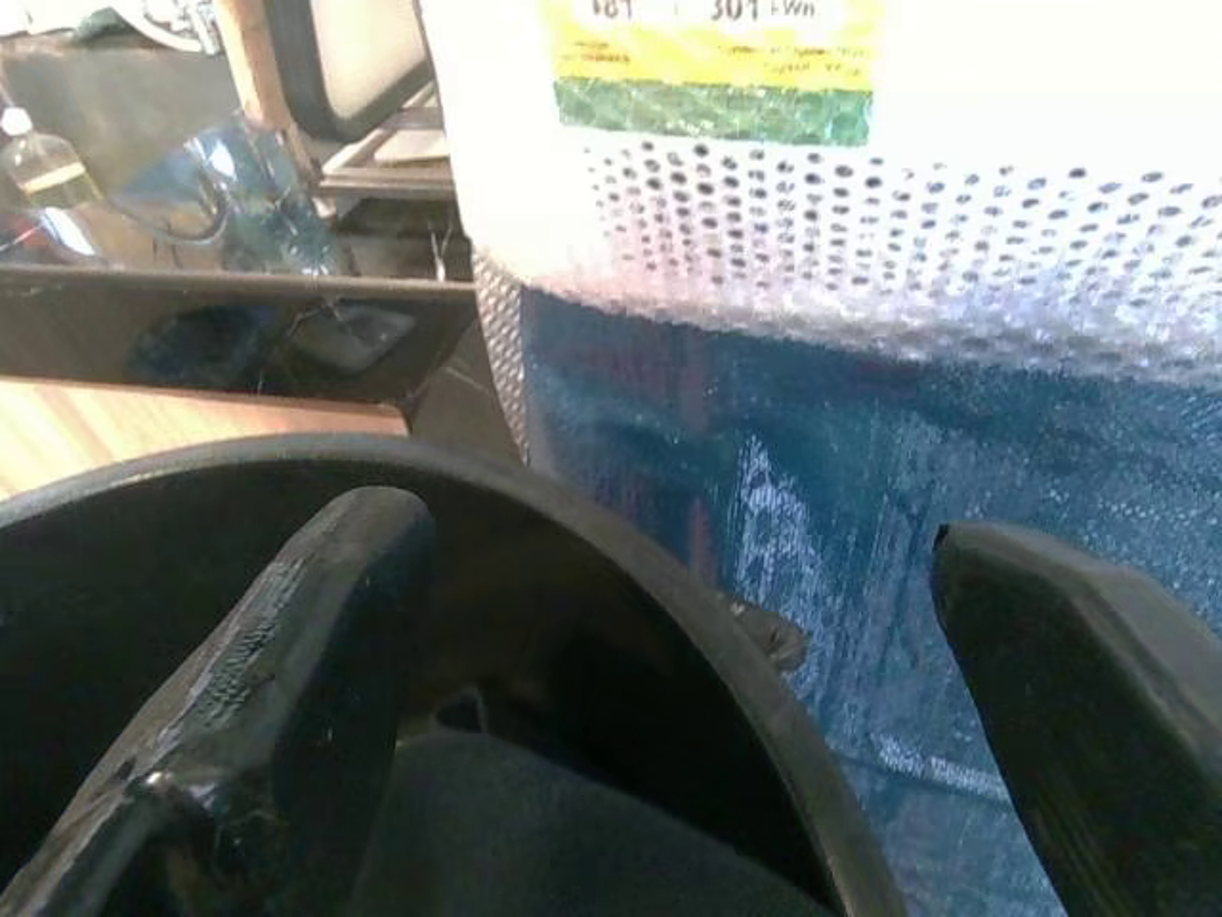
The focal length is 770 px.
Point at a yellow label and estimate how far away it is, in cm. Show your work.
Location: (808, 46)
Edges: (552, 45), (875, 45)
Apparent size = 875 - 552 = 323 px
Real size ~ 8.3 cm
Distance = focal length * real size / apparent size = 770 * 8.3 / 323 = 19.8 cm
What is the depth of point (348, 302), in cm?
46.0
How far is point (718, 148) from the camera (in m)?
0.208
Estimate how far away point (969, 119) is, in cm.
18.1
